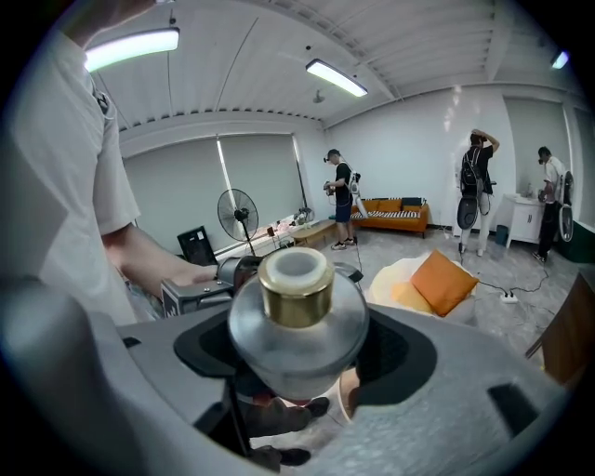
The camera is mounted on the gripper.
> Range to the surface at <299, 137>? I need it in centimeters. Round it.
309 cm
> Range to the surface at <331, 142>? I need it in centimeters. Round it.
359 cm
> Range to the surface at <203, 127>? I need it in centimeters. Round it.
190 cm
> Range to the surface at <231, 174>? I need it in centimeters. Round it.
252 cm
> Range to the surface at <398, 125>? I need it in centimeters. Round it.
215 cm
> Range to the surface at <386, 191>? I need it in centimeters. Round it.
302 cm
